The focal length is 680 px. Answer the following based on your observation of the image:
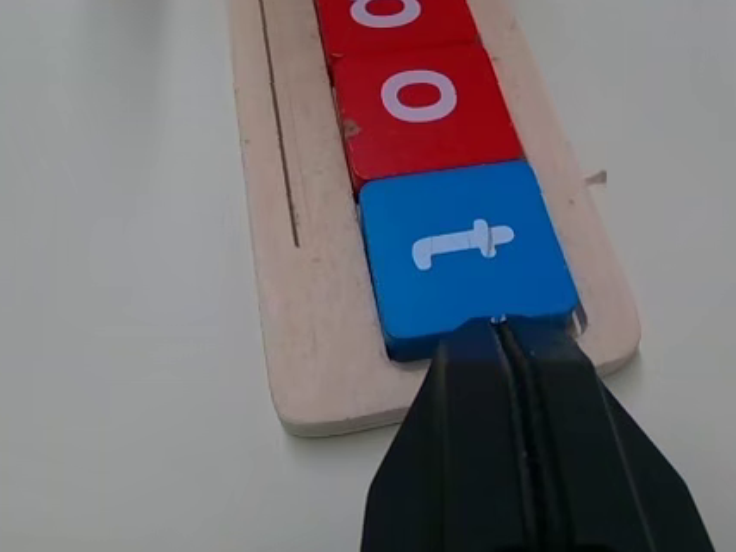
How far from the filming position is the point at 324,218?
122mm

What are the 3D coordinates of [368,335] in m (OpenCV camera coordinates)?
(0.000, 0.010, 0.110)

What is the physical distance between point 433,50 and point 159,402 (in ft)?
0.274

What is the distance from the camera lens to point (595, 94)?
0.147m

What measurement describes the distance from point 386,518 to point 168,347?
6.6cm

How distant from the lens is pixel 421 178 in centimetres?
11.7

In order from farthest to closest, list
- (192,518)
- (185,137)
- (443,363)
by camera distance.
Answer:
(185,137), (192,518), (443,363)

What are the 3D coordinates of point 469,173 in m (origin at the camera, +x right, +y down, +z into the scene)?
(0.018, -0.018, 0.117)

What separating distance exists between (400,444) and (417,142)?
6.5cm

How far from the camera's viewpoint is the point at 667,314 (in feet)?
0.381

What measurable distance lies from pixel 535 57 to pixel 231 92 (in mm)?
69

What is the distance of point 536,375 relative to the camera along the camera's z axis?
0.070m

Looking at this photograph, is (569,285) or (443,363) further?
(569,285)

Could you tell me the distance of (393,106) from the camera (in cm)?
12.7

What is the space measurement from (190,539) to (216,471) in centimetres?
1.0

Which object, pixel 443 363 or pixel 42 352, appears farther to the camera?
pixel 42 352

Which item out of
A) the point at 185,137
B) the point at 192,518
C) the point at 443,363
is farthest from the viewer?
the point at 185,137

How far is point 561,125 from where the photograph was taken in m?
0.139

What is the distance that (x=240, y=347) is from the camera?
11.7 centimetres

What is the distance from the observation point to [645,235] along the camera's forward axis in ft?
0.409

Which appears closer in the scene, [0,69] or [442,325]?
[442,325]

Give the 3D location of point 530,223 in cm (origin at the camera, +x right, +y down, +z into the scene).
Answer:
(2.7, -0.9, 11.2)

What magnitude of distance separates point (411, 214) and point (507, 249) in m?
0.017
